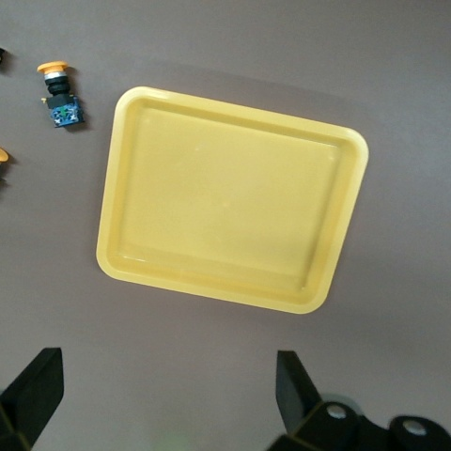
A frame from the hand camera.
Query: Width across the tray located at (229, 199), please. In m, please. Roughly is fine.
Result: 0.33
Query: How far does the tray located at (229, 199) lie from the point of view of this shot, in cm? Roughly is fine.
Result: 52
